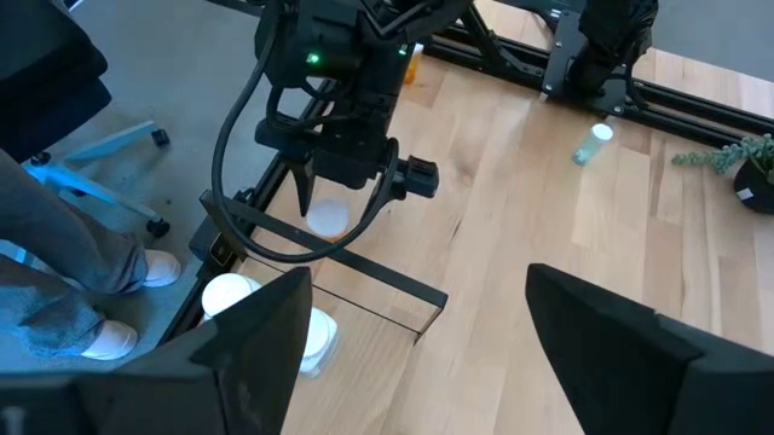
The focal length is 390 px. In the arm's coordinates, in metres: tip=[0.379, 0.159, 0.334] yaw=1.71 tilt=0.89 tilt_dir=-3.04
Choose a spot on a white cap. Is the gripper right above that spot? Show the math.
White cap: at (327, 216)
Where the gripper would land: (380, 394)
Offset right in the image ~ -0.064 m
Offset up in the image ~ 0.187 m
Image right, in the arm's axes = (cos(yaw), sin(yaw)) = (cos(1.71), sin(1.71)) = (-0.139, 0.990)
Image up, in the arm's axes = (-sin(yaw), cos(yaw)) = (-0.990, -0.139)
Move = offset right * image right + offset up * image up = -0.064 * (-0.139, 0.990) + 0.187 * (-0.990, -0.139) = (-0.176, -0.089) m
Goal = tip + move = (0.379, 0.159) + (-0.176, -0.089) = (0.203, 0.070) m
Distance to move = sqrt((-0.176)**2 + (-0.089)**2) = 0.197 m
Lined up (within 0.02 m)? 0.197 >= 0.02, so no
